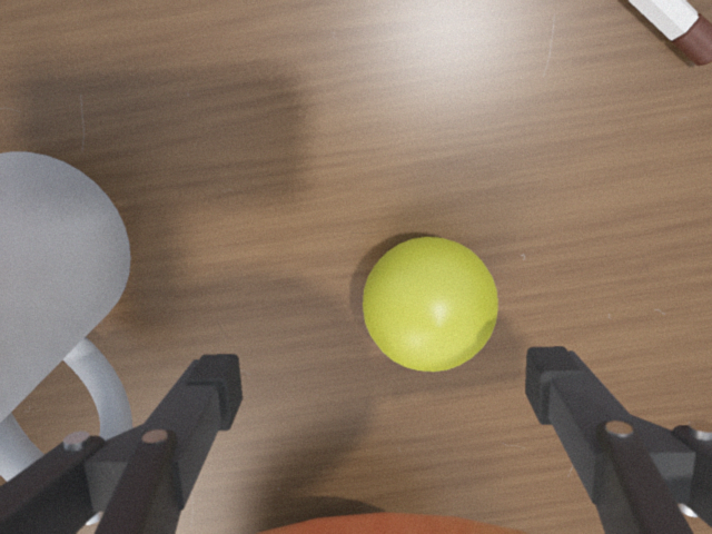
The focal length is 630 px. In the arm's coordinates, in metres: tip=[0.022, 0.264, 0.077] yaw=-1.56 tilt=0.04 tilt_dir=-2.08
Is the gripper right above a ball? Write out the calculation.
Ball: pixel (429, 304)
Where the gripper would land: (377, 324)
Offset right in the picture ≈ 0.015 m
Offset up in the picture ≈ 0.009 m
Picture right, in the arm's axes = (cos(yaw), sin(yaw)) = (cos(-1.56), sin(-1.56)) = (0.011, -1.000)
Picture up, in the arm's axes = (-sin(yaw), cos(yaw)) = (1.000, 0.011)
Move = offset right * picture right + offset up * picture up = 0.015 * (0.011, -1.000) + 0.009 * (1.000, 0.011) = (0.009, -0.015) m
Goal = tip + move = (0.022, 0.264) + (0.009, -0.015) = (0.031, 0.249) m
Distance to move = sqrt(0.009^2 + (-0.015)^2) = 0.017 m
Lined up (within 0.02 m)? 0.017 < 0.02, so yes
